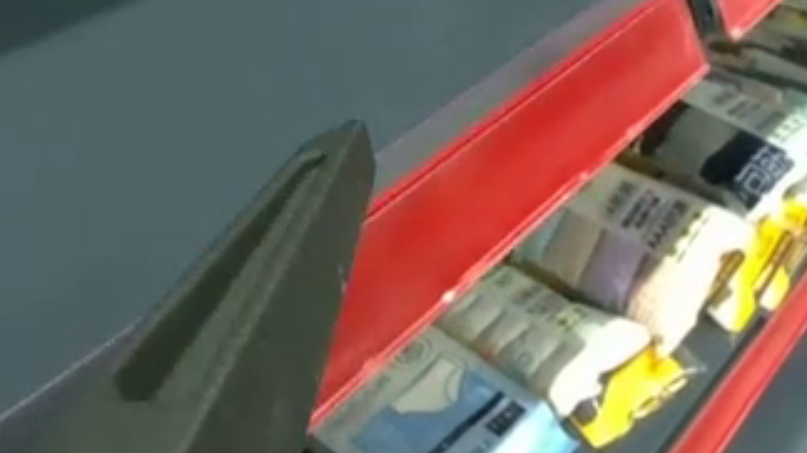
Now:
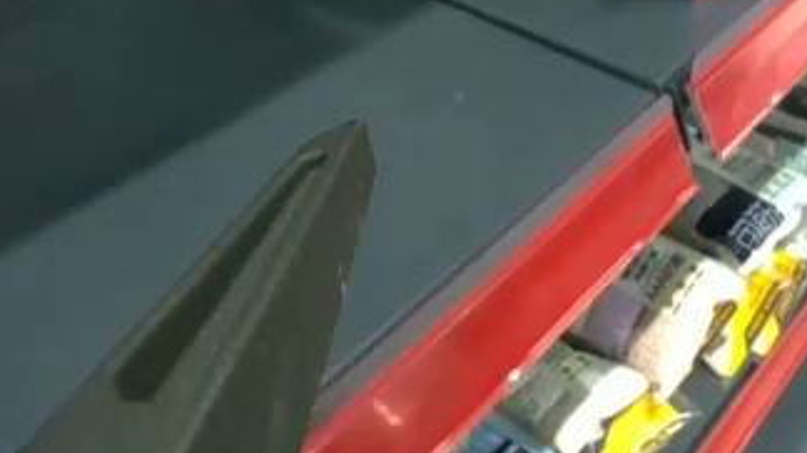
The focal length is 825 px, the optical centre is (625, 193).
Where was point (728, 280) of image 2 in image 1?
[735, 227]
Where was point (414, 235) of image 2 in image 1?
[377, 90]
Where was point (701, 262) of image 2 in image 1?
[706, 209]
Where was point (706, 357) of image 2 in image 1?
[711, 310]
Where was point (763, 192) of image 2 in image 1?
[772, 137]
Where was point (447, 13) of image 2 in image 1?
out of view
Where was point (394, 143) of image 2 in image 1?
[359, 4]
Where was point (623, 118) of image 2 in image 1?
out of view
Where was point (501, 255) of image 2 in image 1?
[479, 112]
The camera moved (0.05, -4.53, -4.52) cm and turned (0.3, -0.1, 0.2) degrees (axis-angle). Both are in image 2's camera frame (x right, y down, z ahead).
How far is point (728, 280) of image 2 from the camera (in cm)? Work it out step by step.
Match in image 1: (735, 227)
Lens distortion: small
Without the rotation = (735, 227) rotated by (-0.3, 0.1, -0.2) degrees = (737, 231)
Parallax in y = 231 - 280 = -49 px
Pixels from centre = 231 - 193 = 38 px
Depth = (focal length * move down - pixels from centre * move ahead) / parallax = (825 * (-4.53) - 38 * (-4.52)) / (-49) = (-3737.25 - (-171.76)) / (-49) = -3565.49 / (-49) = 72.8 cm
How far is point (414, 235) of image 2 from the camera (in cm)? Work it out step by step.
Match in image 1: (377, 90)
Lens distortion: small
Without the rotation = (377, 90) rotated by (-0.3, 0.1, -0.2) degrees = (378, 95)
Parallax in y = 95 - 235 = -140 px
Pixels from centre = 95 - 193 = -98 px
Depth = (focal length * move down - pixels from centre * move ahead) / parallax = (825 * (-4.53) - (-98) * (-4.52)) / (-140) = (-3737.25 - 442.96) / (-140) = -4180.21 / (-140) = 29.9 cm
